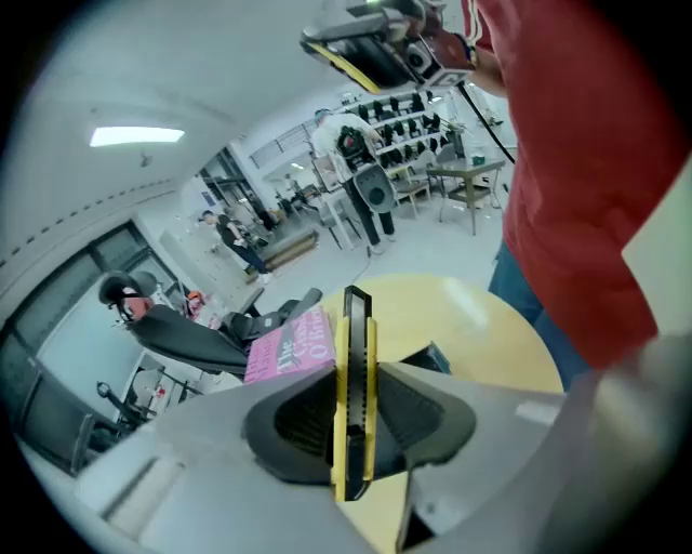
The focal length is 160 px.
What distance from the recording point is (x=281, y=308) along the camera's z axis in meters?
1.009

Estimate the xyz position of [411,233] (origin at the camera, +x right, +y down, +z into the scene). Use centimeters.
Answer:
(75.7, -59.8, 190.9)

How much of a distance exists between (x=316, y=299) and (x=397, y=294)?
342 mm

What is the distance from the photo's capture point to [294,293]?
2.164m

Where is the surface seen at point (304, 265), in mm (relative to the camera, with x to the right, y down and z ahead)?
(-772, -264, 2671)

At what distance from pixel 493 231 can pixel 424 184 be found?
113.3 centimetres

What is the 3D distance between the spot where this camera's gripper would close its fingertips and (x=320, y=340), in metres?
0.256

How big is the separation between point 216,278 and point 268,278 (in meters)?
0.951

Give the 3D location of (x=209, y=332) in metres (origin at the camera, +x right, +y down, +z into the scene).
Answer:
(-0.631, 0.230, 0.578)

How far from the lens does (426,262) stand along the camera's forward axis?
1.466 meters

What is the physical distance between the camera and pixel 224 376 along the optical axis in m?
1.433

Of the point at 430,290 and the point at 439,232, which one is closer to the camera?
the point at 430,290

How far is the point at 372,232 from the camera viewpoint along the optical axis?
1.863m

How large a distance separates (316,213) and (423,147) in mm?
2207

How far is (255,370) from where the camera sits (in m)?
0.345

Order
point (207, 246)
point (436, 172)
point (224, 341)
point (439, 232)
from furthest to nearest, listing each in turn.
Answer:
point (207, 246) → point (439, 232) → point (436, 172) → point (224, 341)

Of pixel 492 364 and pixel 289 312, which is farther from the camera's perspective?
pixel 289 312

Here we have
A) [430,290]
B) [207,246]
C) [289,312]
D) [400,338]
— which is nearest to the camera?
[400,338]

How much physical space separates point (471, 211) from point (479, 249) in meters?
0.377

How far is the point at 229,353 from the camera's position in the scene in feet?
1.749

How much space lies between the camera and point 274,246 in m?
3.689

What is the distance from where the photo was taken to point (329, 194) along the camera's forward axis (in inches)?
79.43

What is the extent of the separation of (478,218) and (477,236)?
397mm

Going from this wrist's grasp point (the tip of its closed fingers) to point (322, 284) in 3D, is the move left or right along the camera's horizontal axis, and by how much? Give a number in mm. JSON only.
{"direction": "left", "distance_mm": 354}

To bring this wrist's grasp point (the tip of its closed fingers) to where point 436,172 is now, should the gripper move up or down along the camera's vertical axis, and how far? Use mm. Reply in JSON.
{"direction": "up", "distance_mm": 1155}

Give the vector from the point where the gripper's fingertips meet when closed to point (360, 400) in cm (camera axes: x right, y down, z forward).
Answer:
(-0.2, 2.0, -2.3)

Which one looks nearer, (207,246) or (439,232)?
(439,232)
